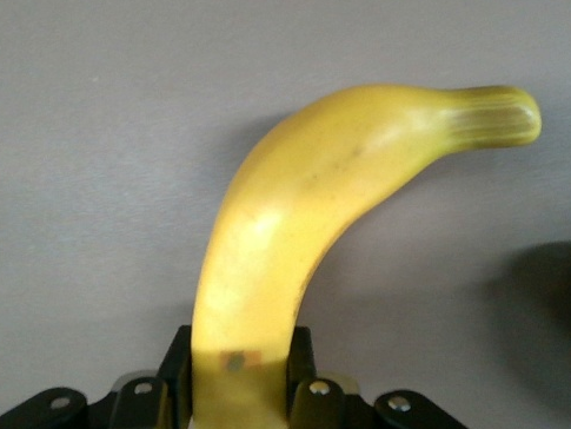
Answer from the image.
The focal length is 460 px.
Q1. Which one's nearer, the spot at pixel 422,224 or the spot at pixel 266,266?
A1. The spot at pixel 266,266

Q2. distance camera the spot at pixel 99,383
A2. About 19.4 centimeters

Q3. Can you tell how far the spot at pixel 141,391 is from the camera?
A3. About 11.7 centimeters

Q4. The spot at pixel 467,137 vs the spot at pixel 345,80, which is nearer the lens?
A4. The spot at pixel 467,137

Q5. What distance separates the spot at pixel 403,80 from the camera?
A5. About 17.3 centimeters

